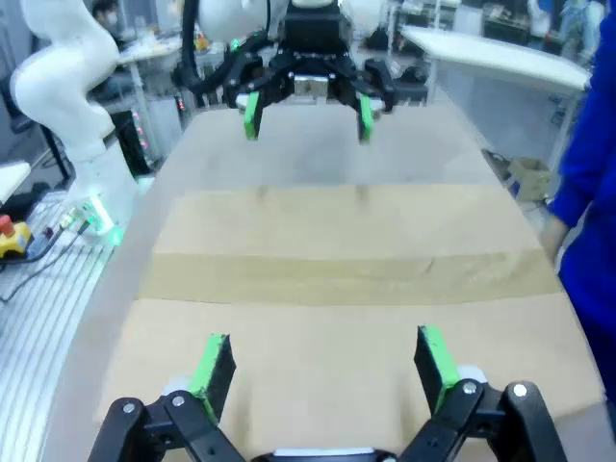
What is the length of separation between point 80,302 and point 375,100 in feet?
1.980

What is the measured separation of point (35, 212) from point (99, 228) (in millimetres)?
320

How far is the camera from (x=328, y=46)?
26.7 cm

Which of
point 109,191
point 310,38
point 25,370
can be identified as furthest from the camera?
point 109,191

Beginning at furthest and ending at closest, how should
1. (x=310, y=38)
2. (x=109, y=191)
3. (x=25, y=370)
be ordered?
(x=109, y=191) > (x=25, y=370) > (x=310, y=38)

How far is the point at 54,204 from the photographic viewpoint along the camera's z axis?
79.3 cm

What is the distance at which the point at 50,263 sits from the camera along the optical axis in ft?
2.099

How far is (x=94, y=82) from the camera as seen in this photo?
0.556 m

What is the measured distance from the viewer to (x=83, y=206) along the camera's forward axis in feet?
2.147

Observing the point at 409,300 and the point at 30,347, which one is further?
the point at 30,347

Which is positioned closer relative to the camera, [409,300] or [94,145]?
[409,300]

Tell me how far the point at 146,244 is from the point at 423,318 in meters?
0.389

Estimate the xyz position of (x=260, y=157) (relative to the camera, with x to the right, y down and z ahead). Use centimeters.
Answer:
(-7.8, -15.5, 63.0)

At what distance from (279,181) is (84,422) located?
17.26 inches

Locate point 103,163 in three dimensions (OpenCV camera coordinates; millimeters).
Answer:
(-406, -160, 625)

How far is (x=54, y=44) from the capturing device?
445 millimetres

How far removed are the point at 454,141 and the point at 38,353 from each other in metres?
0.851

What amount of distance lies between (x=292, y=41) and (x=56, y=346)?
1.960ft

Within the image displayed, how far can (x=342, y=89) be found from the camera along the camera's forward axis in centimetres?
28.3

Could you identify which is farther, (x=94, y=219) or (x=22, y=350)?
(x=94, y=219)

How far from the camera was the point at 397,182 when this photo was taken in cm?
50.9

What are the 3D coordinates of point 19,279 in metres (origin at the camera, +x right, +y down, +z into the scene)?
(-0.639, 0.085, 0.606)

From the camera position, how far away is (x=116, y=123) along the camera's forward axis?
183.7 centimetres
